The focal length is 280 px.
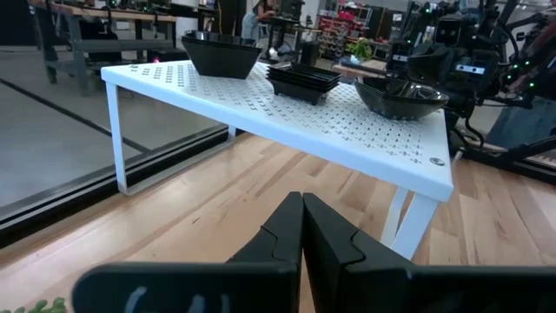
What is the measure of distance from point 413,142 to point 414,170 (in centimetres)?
5.4

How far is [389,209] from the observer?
404mm

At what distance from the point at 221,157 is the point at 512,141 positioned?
187.1 cm

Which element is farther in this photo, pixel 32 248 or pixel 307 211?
pixel 32 248

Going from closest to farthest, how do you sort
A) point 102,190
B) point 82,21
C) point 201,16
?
point 102,190
point 82,21
point 201,16

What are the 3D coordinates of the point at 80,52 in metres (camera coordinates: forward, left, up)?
(3.022, 2.167, 1.156)

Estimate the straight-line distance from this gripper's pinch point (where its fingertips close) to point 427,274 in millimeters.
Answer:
75

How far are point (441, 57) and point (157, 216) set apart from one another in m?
0.518

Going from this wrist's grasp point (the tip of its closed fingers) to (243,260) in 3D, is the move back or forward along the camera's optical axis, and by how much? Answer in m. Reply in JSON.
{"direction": "back", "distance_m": 0.052}

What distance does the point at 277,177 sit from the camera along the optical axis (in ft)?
1.437

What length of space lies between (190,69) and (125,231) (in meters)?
0.193

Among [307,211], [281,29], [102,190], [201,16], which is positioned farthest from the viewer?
[281,29]

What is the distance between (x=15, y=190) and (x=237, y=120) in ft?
6.220

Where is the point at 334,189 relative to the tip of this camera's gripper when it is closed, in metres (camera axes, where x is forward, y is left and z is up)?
(0.323, -0.073, -0.028)

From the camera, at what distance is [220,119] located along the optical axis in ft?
0.736

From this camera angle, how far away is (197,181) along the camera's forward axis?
1.300ft

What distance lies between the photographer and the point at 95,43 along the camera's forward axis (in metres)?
3.136

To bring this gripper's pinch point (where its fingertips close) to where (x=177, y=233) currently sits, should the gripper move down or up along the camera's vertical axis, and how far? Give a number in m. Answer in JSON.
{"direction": "down", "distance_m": 0.061}

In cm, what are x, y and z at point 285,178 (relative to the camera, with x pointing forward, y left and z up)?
(43.9, -0.8, -3.0)

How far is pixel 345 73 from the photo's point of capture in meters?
1.667

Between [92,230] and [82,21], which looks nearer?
[92,230]

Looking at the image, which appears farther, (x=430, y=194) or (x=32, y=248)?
(x=32, y=248)

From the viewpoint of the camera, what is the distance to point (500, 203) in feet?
1.569

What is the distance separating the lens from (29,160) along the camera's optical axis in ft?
5.736

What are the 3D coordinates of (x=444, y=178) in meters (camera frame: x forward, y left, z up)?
(0.169, -0.100, -0.012)

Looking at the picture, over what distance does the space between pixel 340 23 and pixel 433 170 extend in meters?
5.789

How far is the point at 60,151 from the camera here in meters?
1.890
